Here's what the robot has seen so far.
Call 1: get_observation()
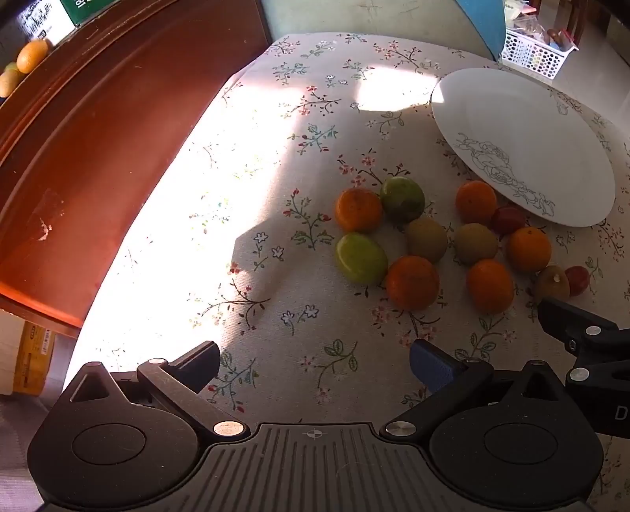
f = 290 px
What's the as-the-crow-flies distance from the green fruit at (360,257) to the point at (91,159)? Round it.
About 9 inches
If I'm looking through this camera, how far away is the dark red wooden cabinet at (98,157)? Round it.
About 7 inches
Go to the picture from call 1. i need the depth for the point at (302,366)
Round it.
About 7 inches
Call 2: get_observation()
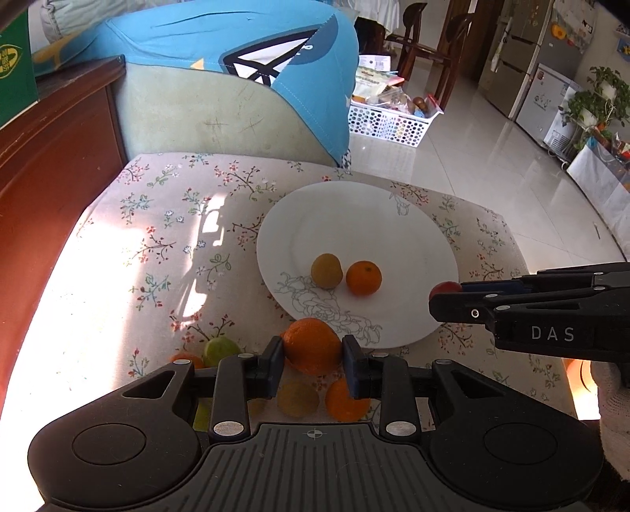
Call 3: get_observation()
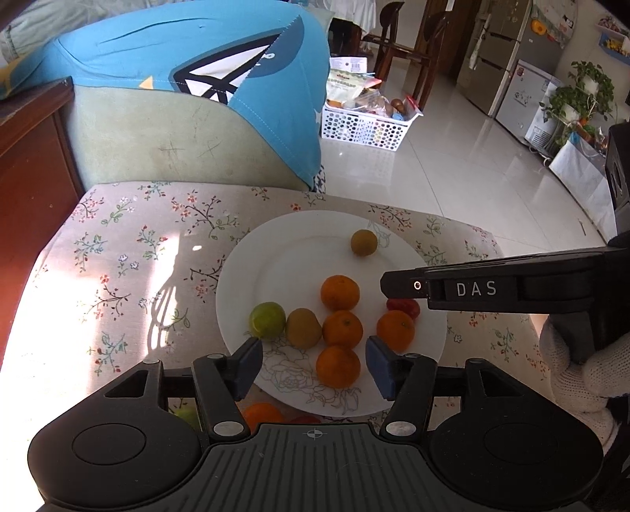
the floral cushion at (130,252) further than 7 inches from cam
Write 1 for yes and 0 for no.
1
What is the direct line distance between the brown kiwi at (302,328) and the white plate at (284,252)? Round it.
About 4 inches
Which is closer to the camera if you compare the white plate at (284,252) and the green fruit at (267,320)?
The green fruit
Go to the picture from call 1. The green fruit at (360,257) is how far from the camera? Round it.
About 7 inches
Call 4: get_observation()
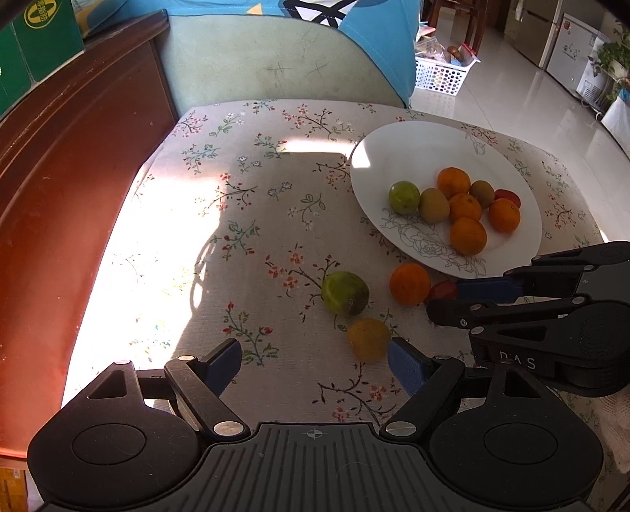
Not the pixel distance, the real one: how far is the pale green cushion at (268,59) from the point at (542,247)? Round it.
About 15 inches
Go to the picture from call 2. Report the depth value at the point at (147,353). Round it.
About 8 inches
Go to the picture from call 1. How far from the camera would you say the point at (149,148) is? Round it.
About 9 inches
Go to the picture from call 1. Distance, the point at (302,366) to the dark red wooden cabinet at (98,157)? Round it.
About 9 inches
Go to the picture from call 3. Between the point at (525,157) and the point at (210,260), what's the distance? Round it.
About 97 inches
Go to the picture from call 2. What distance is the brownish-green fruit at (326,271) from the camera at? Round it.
About 10 inches
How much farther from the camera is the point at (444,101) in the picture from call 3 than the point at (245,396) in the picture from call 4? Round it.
76 inches
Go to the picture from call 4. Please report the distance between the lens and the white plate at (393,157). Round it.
About 11 inches
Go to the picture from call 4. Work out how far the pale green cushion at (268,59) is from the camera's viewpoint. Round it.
About 11 inches
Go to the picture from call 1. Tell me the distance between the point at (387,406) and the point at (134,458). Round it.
About 5 inches
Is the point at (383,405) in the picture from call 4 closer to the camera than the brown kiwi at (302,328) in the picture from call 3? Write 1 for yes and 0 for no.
1
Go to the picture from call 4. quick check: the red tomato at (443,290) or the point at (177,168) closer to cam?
The red tomato at (443,290)
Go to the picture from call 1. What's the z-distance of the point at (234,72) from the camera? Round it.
About 12 inches
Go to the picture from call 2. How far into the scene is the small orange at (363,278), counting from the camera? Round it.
About 10 inches
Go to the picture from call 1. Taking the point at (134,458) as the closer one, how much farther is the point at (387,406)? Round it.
About 4 inches
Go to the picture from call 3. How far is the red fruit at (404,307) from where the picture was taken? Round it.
About 10 inches
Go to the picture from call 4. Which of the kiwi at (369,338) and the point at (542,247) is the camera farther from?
The point at (542,247)
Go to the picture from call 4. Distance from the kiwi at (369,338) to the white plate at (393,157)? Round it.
About 7 inches
